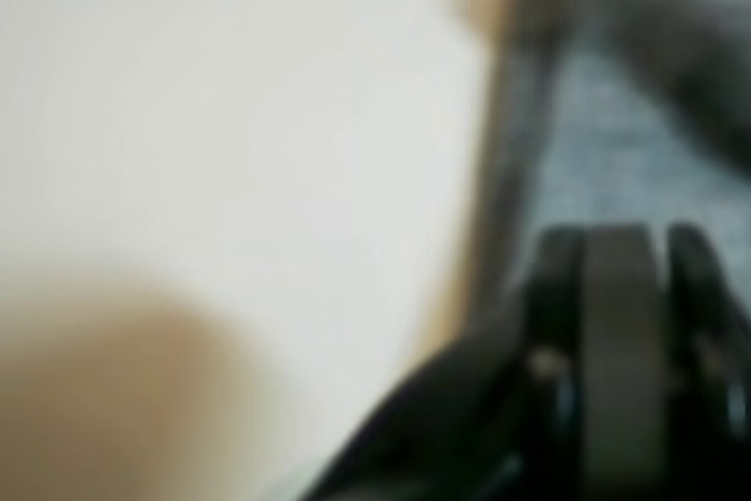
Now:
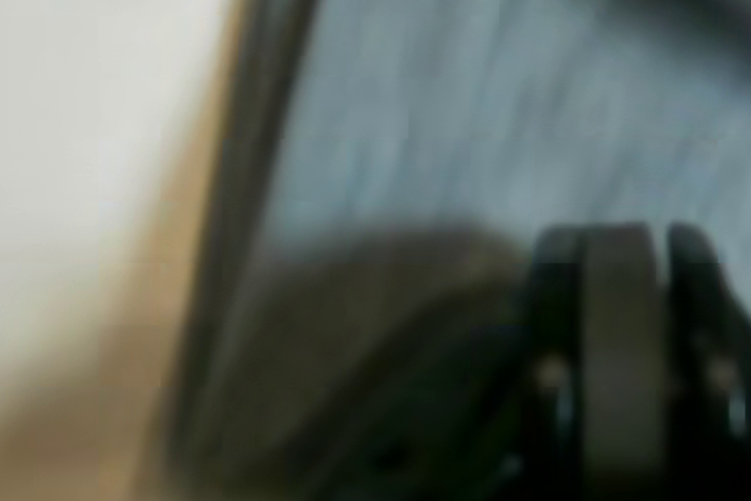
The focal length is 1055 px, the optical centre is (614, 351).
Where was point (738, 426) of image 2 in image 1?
on the gripper
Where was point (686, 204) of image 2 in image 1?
out of view
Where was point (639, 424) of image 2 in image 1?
on the gripper
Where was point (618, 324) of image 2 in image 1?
on the gripper
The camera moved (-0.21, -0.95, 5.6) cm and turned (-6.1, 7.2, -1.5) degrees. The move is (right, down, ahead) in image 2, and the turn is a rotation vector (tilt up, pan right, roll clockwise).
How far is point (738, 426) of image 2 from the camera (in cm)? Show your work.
Same point in image 1: it moves with the camera, so can't triangulate
Estimated depth ~ 8.9 cm
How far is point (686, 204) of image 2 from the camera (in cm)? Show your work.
Same point in image 1: out of view, so can't triangulate
Estimated depth ~ 13.4 cm
